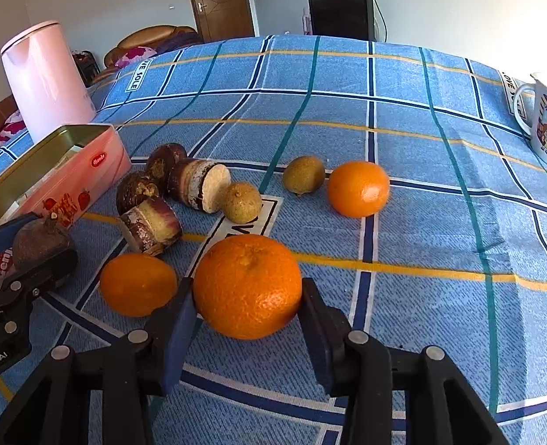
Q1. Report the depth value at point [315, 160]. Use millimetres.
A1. Its depth is about 175 millimetres.

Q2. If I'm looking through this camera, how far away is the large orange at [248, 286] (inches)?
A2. Close to 3.9 inches.

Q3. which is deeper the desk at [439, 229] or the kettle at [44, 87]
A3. The kettle, by depth.

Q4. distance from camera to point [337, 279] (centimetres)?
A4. Estimated at 13.8 centimetres.

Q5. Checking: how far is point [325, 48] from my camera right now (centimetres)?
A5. Estimated at 31.7 centimetres.

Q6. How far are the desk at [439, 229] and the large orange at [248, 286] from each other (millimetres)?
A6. The distance is about 129 millimetres.

